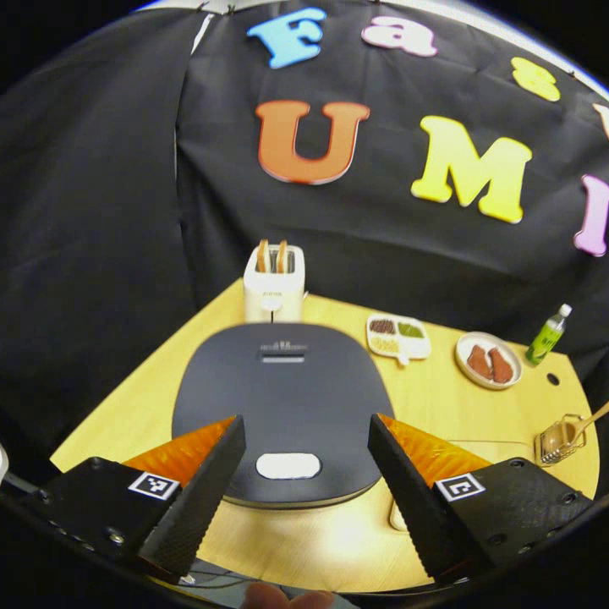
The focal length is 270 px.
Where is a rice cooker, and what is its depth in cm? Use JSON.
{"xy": [282, 397], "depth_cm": 22.3}
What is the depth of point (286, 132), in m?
0.542
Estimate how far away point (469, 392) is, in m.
0.457
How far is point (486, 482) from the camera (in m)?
0.059
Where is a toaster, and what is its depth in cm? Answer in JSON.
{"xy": [275, 283], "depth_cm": 48.7}
